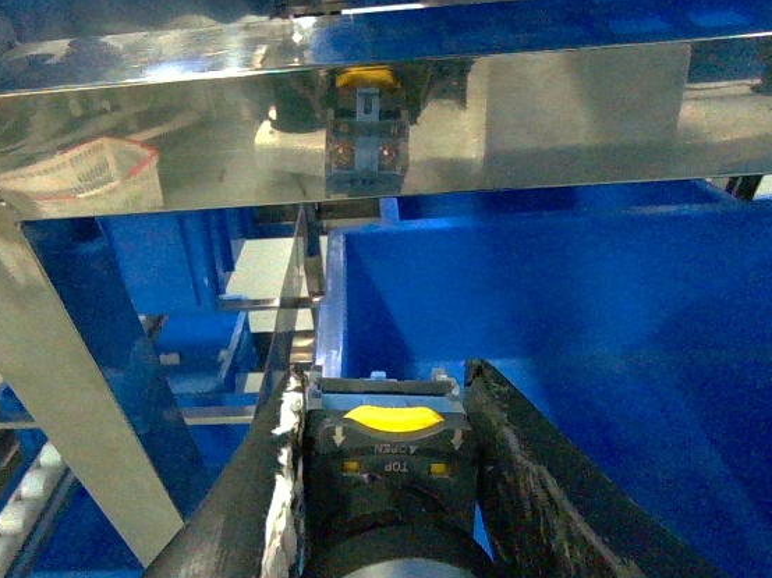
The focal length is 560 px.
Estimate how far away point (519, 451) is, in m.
0.074
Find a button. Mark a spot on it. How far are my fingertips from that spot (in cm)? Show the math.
Where the fingertips would meet: at (387, 381), depth ≈ 10.0 cm
Button: at (393, 417), depth ≈ 8.9 cm
Forward = object depth - fingertip depth = 8.9 - 10.0 = -1.1 cm
Right of the fingertips ≈ 0.0 cm
Down from the fingertips ≈ 0.3 cm
Distance = √(forward² + right² + down²) = √((-1.1)² + 0.0² + 0.3²) = 1.1 cm
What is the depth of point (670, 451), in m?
0.505
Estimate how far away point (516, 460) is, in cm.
7.4
